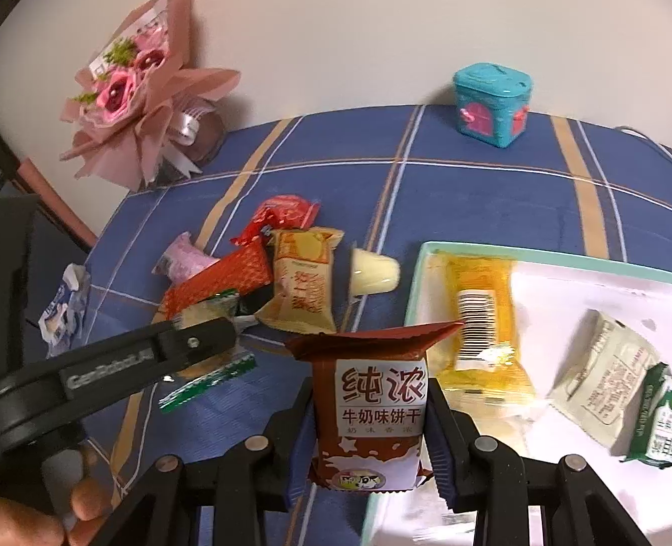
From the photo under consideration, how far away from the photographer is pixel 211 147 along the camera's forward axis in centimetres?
50.6

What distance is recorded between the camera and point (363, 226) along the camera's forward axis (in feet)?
0.963

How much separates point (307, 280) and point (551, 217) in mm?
230

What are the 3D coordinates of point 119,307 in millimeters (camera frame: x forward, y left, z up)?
(369, 319, -40)

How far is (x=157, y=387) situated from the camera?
27.0cm

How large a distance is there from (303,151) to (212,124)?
9.36 inches

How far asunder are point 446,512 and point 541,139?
407mm

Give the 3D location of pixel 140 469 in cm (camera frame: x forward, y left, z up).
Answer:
(22.4, 21.2, -19.4)

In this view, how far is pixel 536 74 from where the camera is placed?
0.290 meters

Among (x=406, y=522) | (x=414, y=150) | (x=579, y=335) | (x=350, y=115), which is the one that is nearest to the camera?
(x=406, y=522)

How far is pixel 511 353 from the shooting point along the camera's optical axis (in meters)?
0.154

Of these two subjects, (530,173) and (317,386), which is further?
(530,173)

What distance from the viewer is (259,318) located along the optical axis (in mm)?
246

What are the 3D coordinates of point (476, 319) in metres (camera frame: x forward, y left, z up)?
(0.165, -0.082, -0.026)

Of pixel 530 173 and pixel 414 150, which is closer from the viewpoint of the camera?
pixel 530 173

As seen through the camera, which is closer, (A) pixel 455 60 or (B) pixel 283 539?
(B) pixel 283 539

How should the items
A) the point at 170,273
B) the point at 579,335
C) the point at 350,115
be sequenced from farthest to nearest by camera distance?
the point at 350,115 → the point at 170,273 → the point at 579,335

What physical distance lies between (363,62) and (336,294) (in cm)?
35.2

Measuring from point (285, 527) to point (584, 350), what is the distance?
0.851ft

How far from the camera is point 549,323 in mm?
188

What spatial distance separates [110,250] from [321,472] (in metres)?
0.591

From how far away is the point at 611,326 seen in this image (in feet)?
0.504

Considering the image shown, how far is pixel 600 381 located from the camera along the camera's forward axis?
13.7 cm
